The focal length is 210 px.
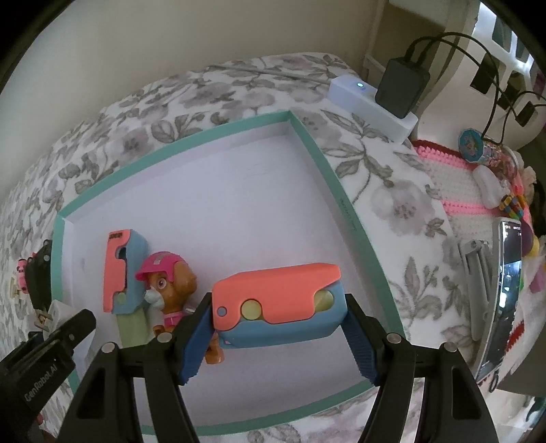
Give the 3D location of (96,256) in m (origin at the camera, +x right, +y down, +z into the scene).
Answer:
(-0.185, 0.017, 0.156)

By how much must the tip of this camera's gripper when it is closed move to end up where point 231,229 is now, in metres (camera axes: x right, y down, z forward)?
(-0.037, -0.045, 0.033)

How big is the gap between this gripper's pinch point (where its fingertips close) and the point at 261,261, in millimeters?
35

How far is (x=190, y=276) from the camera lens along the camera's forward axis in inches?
4.74

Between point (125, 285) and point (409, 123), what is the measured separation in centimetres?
32.3

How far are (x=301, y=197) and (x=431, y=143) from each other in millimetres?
219

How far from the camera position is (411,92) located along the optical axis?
0.140 metres

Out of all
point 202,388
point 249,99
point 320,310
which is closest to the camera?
point 320,310

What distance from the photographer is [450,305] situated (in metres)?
0.141

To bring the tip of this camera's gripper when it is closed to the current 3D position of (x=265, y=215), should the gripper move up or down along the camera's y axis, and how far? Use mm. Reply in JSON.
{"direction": "up", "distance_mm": 56}

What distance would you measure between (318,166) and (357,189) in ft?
0.145

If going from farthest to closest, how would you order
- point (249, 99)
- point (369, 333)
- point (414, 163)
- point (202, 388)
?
1. point (249, 99)
2. point (414, 163)
3. point (202, 388)
4. point (369, 333)

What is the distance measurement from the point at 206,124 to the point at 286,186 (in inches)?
4.95

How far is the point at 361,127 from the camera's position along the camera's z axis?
20.7 centimetres

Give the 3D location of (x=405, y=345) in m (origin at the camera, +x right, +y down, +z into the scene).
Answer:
(0.051, 0.042, 0.064)

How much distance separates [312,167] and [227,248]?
9.9 centimetres

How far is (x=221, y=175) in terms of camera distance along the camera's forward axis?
179mm

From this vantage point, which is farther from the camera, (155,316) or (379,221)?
(379,221)

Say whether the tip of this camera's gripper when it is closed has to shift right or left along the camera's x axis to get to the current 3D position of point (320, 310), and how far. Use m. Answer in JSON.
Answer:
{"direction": "right", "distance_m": 0.021}

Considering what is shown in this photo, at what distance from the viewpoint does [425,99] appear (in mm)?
169

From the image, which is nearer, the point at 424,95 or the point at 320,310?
the point at 320,310

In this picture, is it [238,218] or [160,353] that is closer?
[160,353]

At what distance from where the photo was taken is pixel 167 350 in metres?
0.064

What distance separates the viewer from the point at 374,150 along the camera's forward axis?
19.5 centimetres

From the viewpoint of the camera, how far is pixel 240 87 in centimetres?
23.4

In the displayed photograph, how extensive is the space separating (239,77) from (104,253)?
30.0 centimetres

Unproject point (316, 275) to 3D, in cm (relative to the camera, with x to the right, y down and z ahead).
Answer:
(2.0, 1.8, 10.5)
